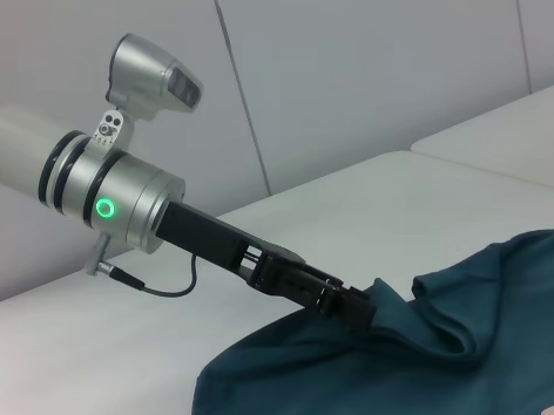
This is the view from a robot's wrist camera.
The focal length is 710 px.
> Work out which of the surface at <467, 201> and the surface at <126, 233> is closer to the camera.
the surface at <126, 233>
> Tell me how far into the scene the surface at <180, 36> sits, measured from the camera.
approximately 0.826 m
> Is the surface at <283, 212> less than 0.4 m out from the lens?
no
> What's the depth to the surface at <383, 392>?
approximately 0.442 m
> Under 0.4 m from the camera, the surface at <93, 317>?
no
